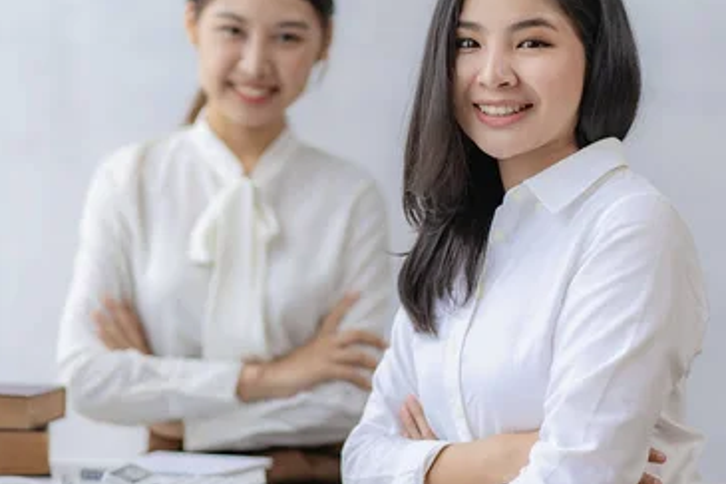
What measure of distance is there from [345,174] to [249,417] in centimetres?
57

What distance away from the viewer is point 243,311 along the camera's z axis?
274cm

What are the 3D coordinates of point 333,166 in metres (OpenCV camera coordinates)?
(-0.06, -0.16, 2.89)

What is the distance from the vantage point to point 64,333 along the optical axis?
266cm

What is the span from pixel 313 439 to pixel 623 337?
112cm

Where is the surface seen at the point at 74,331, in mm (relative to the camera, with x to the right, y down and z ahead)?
(-553, 172, 2646)

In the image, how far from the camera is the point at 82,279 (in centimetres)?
272

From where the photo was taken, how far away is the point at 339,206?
283 centimetres

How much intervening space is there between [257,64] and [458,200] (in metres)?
0.99

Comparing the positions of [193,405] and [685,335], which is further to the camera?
[193,405]

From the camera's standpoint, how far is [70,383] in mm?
2611

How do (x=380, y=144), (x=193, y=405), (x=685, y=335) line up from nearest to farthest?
1. (x=685, y=335)
2. (x=193, y=405)
3. (x=380, y=144)

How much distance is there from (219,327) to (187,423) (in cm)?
20

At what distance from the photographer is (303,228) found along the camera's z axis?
111 inches

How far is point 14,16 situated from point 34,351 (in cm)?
92

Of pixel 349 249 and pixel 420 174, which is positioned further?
pixel 349 249

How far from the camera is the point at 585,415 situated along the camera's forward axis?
1593mm

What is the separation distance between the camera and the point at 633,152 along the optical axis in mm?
3556

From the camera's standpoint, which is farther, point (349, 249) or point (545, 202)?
point (349, 249)

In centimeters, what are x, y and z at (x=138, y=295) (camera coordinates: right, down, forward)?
(-45, 11, 278)

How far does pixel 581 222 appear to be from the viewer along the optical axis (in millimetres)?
1725

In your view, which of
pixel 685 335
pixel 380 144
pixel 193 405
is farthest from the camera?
pixel 380 144

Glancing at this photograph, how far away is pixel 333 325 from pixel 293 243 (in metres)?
0.21
